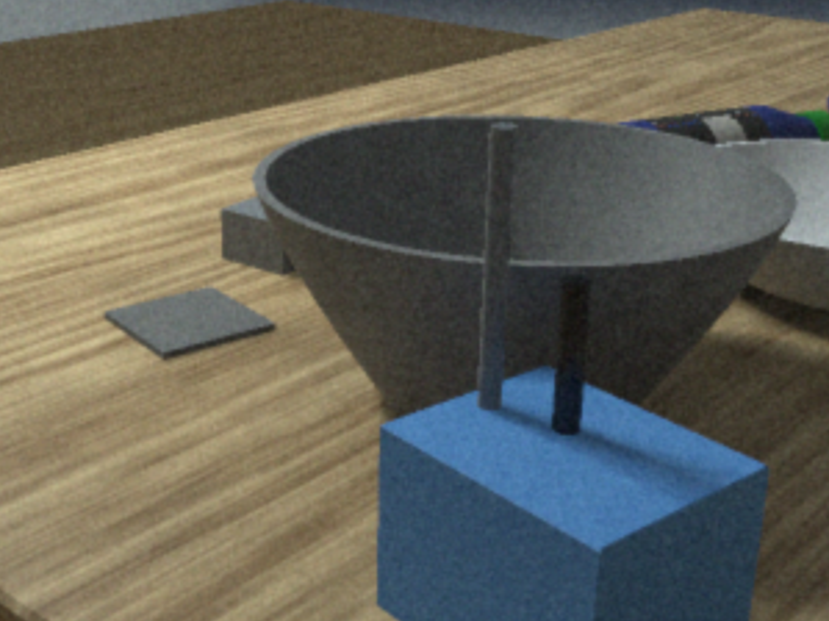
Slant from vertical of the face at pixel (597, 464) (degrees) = 90 deg
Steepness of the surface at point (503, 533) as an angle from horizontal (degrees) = 90 deg
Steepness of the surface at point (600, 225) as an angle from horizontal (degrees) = 60 deg
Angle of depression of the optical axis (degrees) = 22 deg
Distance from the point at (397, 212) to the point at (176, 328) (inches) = 4in
